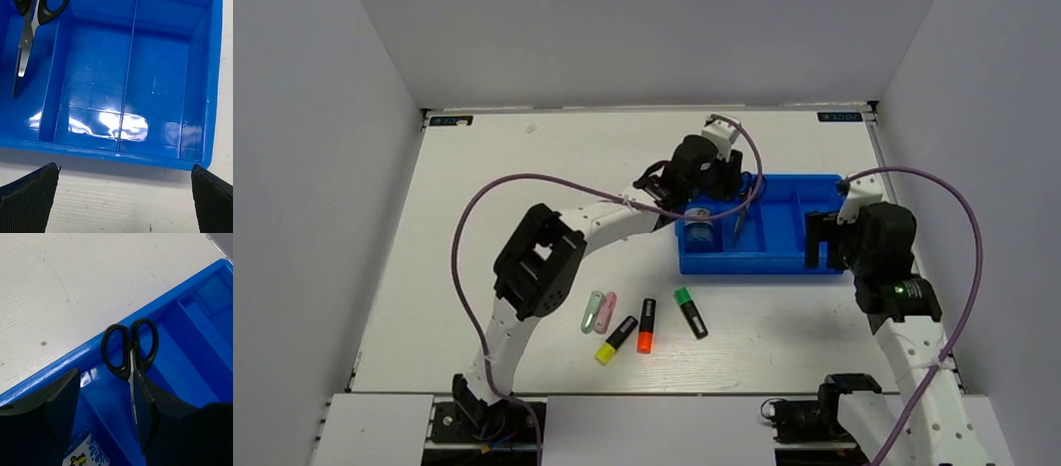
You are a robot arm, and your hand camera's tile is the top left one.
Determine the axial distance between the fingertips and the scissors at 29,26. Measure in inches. 7.1 inches
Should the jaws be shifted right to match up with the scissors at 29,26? nope
